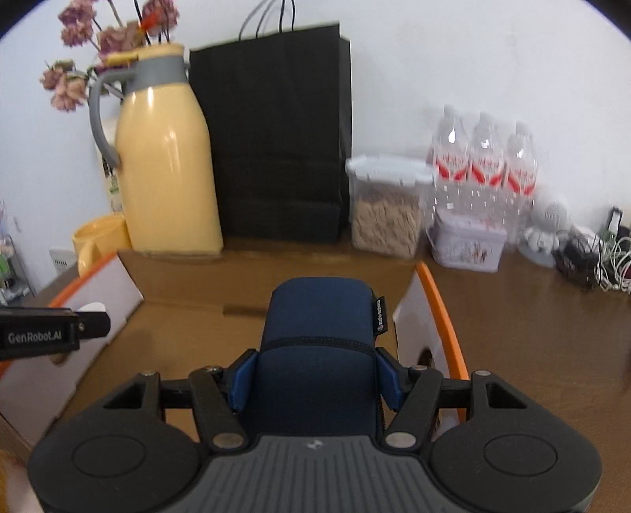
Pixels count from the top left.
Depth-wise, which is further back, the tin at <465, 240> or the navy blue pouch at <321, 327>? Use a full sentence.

Comparing how far the tin at <465, 240> and the navy blue pouch at <321, 327> are from the camera, the farther is the tin.

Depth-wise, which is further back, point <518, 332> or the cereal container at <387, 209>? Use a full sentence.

Comparing how far point <518, 332> and the cereal container at <387, 209> are from the camera, the farther is the cereal container at <387, 209>.

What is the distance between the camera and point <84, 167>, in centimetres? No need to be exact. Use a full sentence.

From where the picture was taken, point <84, 167> is about 60 cm away.

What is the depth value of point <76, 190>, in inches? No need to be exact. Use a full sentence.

The camera is separated from point <76, 190> by 26 in.

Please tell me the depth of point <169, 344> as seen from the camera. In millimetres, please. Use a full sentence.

In camera coordinates, point <169, 344> has a depth of 257 mm.

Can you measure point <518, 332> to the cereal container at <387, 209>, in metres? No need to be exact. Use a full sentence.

The vector from point <518, 332> to the cereal container at <387, 209> has a length of 0.23 m.

